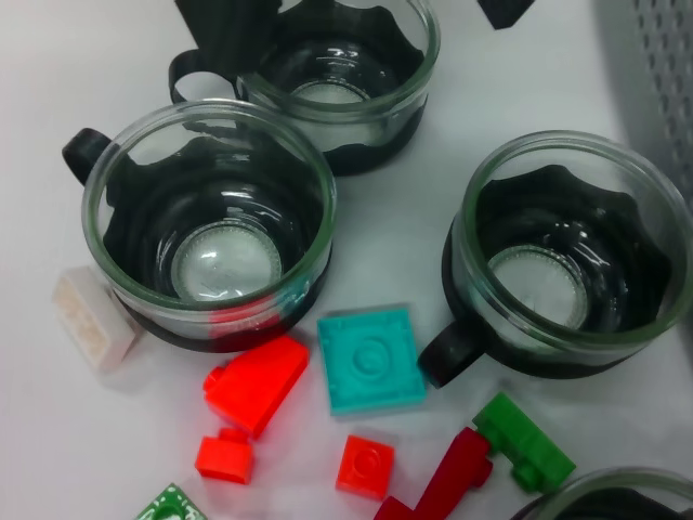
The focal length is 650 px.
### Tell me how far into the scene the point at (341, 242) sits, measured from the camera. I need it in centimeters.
24.6 cm.

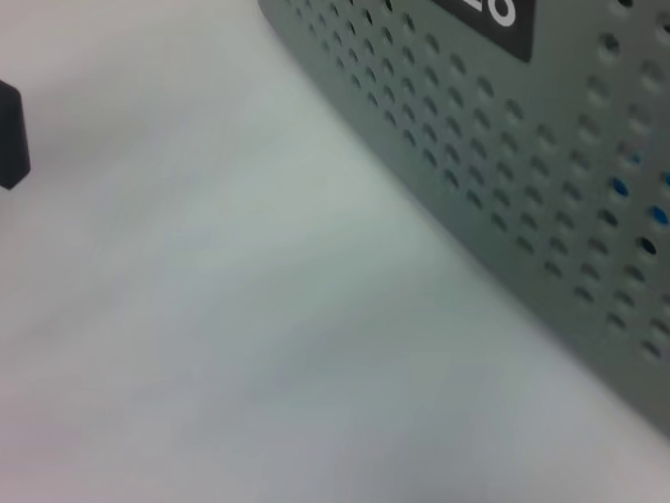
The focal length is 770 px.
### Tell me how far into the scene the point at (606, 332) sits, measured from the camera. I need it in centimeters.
19.1 cm.

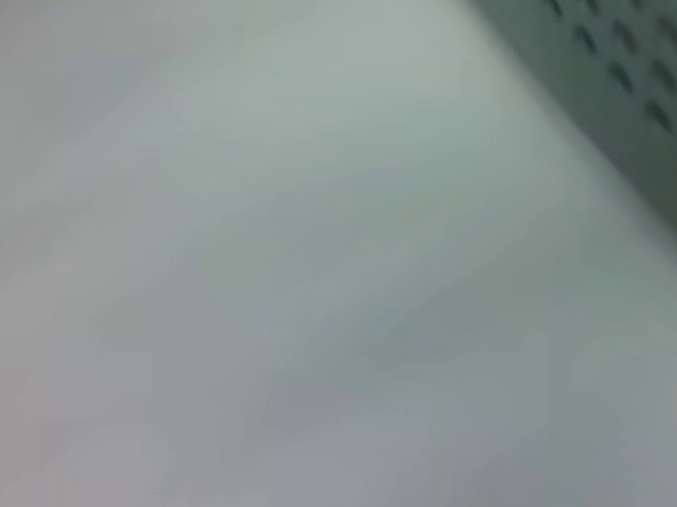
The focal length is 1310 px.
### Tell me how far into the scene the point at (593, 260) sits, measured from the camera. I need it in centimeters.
24.0 cm.

